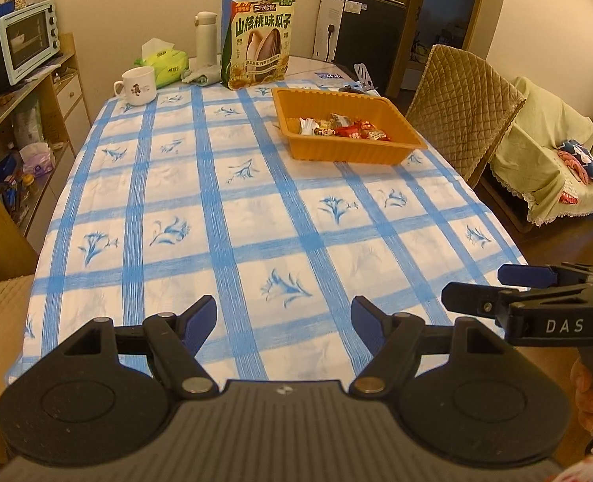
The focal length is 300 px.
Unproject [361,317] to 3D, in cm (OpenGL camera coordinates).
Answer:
(2.9, -3.4, -12.4)

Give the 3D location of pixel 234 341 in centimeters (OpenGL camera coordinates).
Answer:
(-6.5, -10.8, -29.5)

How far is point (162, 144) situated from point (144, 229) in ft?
0.717

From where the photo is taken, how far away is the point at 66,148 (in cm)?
96.9

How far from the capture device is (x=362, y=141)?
466mm

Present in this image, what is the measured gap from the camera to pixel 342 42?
3.315 ft

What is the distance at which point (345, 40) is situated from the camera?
1.007 meters

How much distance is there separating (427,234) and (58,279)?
0.547 metres

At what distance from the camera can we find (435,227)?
451 millimetres

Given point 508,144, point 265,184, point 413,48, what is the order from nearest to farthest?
point 265,184 < point 508,144 < point 413,48

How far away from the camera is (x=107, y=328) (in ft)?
0.253

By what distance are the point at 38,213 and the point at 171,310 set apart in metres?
0.910

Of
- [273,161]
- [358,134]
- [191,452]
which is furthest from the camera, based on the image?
[358,134]

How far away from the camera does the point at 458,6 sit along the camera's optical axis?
2788 mm

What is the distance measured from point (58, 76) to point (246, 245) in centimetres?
136.9

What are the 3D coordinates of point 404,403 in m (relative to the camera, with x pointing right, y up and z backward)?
(0.023, -0.035, -0.053)

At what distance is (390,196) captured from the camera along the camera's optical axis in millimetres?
482

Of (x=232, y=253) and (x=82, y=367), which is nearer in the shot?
(x=82, y=367)

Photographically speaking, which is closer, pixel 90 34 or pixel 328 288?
pixel 328 288

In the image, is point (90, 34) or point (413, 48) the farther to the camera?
point (413, 48)

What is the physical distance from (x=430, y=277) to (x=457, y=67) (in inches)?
36.48

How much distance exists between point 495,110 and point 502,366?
3.427ft

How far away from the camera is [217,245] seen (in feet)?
1.217
